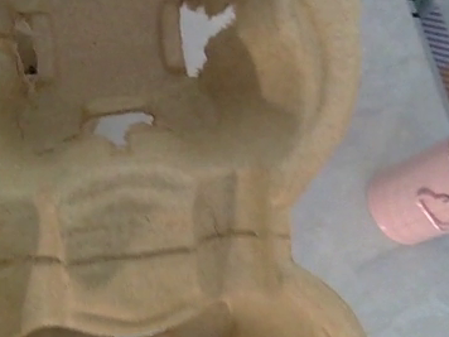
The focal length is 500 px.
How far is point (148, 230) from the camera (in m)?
0.101
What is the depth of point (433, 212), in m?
0.485
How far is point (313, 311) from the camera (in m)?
0.107
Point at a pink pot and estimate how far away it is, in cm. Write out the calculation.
Location: (423, 197)
Opposite edges: (406, 160), (442, 234)
Apparent size = √((442 − 406)² + (234 − 160)²) = 82 px
Physical size ≈ 8.3 cm
Depth = focal length × physical size ÷ apparent size = 500 × 8.3 ÷ 82 = 50.6 cm
